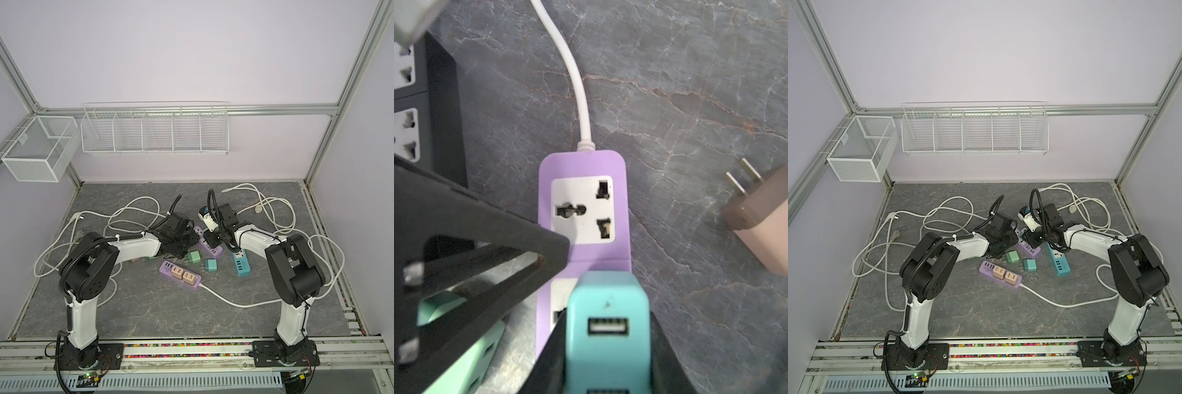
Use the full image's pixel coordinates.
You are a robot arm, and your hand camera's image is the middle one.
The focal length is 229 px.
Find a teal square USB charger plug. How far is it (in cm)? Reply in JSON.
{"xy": [607, 305], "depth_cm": 7.0}
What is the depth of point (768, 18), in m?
0.173
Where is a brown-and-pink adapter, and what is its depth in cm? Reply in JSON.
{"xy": [786, 225], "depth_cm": 11.9}
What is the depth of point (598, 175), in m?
0.125
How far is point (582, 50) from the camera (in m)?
0.178
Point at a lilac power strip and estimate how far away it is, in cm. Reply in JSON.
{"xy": [582, 164], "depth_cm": 12.7}
